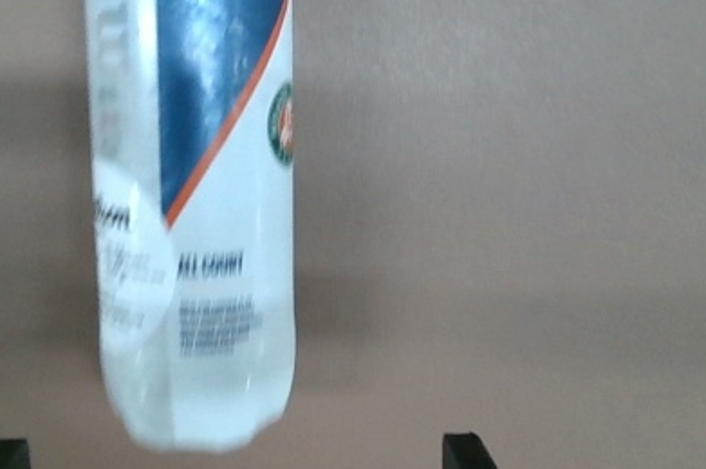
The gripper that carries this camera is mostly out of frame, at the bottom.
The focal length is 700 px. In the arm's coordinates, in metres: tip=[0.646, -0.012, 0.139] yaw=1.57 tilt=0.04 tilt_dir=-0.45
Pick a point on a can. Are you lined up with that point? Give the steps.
Can: pixel (194, 137)
Going straight down, the gripper lands at: (253, 341)
Offset right in the picture ≈ -0.016 m
Offset up in the picture ≈ 0.069 m
Picture right, in the arm's axes = (cos(yaw), sin(yaw)) = (cos(1.57), sin(1.57)) = (0.001, 1.000)
Picture up, in the arm's axes = (-sin(yaw), cos(yaw)) = (-1.000, 0.001)
Move = offset right × picture right + offset up × picture up = -0.016 × (0.001, 1.000) + 0.069 × (-1.000, 0.001) = (-0.069, -0.016) m
Target = tip + move = (0.646, -0.012) + (-0.069, -0.016) = (0.577, -0.028) m
Distance to move = √((-0.069)² + (-0.016)²) = 0.071 m
Lined up (within 0.02 m)? 0.071 ≥ 0.02, so no
